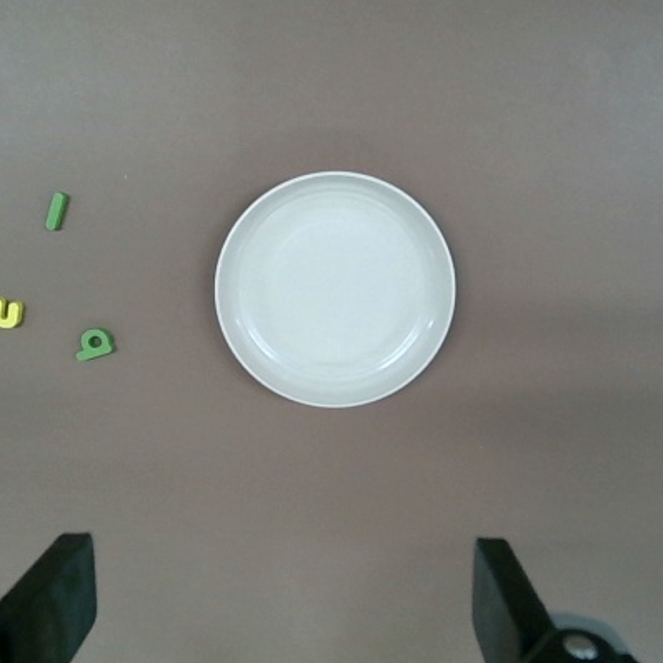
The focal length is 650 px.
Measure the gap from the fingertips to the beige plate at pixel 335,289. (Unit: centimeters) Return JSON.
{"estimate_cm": 39.7}

